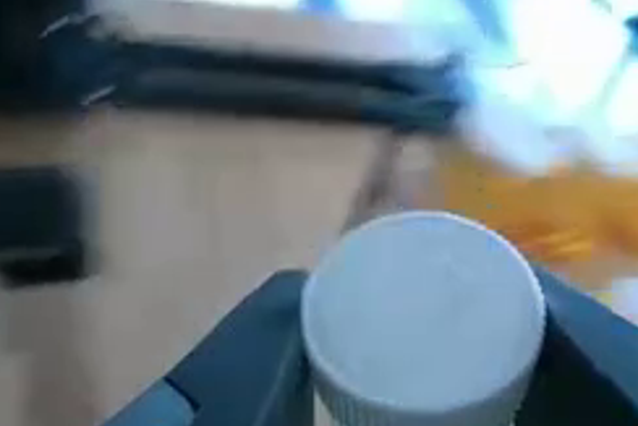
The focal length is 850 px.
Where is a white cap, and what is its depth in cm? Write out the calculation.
Location: (419, 296)
Edge pixels: (304, 331), (542, 331)
Size in the image = 542 - 304 = 238 px
Real size: about 2.4 cm
Depth = focal length * real size / size in the image = 850 * 2.4 / 238 = 8.6 cm
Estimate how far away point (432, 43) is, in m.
0.86
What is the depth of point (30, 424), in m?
0.42
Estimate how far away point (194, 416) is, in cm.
6.7
